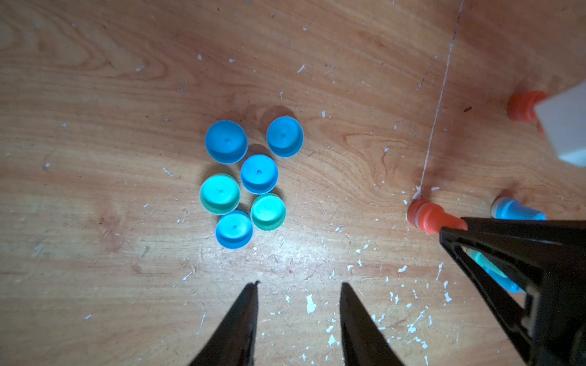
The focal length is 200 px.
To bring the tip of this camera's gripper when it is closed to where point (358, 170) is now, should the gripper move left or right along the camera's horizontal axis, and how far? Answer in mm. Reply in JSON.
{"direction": "right", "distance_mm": 52}

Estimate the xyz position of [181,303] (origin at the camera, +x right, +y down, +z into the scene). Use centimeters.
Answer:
(-8.8, 9.1, 15.8)

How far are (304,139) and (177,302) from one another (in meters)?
0.151

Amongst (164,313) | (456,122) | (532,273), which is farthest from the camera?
(456,122)

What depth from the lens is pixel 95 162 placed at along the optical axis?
0.123 meters

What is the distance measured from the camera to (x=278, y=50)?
13.5 centimetres

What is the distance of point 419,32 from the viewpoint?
0.521 feet

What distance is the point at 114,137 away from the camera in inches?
4.81

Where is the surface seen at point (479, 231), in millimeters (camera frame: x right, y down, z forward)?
(134, 38, 151)

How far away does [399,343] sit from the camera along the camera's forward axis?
241 millimetres

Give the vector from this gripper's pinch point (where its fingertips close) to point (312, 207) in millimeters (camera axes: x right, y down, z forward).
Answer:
(14, -27, 74)

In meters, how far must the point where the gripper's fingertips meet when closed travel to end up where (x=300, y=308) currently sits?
0.114

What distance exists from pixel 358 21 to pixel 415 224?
0.170m

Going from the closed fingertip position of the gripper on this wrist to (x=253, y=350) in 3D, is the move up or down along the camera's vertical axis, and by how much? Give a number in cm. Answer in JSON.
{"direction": "down", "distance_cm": 2.2}

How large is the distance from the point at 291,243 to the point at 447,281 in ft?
0.666

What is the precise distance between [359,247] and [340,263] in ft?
0.077

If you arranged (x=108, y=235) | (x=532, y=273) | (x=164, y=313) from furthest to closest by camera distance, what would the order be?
(x=164, y=313)
(x=108, y=235)
(x=532, y=273)

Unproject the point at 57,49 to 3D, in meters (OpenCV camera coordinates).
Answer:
(-0.125, -0.062, 0.107)

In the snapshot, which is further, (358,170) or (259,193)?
(358,170)

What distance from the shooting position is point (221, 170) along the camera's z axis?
0.143 metres

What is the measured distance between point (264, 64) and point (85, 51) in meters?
0.096

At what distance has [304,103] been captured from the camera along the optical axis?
0.148 metres

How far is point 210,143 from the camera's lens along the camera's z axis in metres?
0.133

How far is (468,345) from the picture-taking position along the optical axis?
0.283 metres

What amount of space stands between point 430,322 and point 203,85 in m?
0.333

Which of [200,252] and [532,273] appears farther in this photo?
[200,252]

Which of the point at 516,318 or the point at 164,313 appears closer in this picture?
the point at 516,318
